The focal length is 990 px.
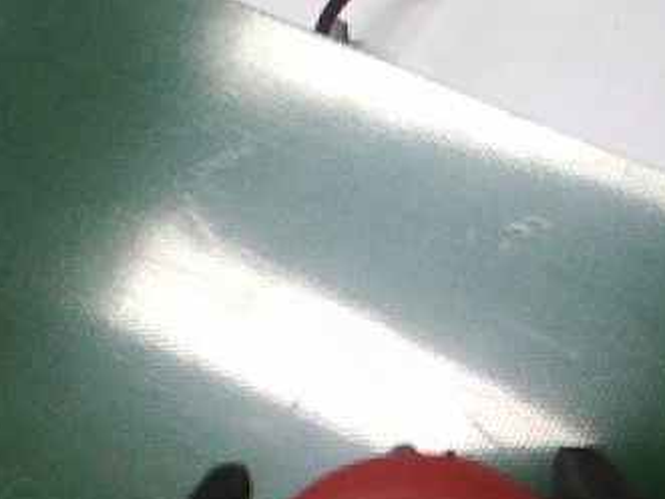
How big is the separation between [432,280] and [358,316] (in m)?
0.015

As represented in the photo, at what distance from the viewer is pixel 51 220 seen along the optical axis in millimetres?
192

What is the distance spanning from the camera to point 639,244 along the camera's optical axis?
6.62 inches

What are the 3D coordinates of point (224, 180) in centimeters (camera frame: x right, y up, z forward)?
(-2.0, 1.3, 18.7)

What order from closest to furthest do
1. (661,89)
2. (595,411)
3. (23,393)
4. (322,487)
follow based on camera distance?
(322,487) → (595,411) → (23,393) → (661,89)

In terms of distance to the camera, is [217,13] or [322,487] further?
[217,13]

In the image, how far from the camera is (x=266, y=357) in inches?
6.98

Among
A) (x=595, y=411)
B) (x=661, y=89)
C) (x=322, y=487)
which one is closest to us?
(x=322, y=487)

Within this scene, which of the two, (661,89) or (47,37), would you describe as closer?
(47,37)

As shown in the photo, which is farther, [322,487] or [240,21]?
[240,21]

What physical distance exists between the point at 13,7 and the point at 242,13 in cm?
4.8

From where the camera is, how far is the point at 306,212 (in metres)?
0.182

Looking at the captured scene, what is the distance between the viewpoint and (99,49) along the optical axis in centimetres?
19.9

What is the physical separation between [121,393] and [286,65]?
6.8 centimetres

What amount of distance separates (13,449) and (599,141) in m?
0.155

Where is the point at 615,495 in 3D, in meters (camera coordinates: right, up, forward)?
(0.028, -0.025, 0.097)

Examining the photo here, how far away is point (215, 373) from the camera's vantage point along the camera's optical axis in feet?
0.585

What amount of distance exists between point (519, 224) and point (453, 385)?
0.101 feet

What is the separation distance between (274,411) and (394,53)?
12.5 cm

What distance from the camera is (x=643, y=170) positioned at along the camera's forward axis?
0.561ft

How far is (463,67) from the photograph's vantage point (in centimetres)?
26.1

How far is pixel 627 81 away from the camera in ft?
0.824

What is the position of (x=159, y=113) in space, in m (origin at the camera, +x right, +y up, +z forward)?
(-0.033, 0.026, 0.193)
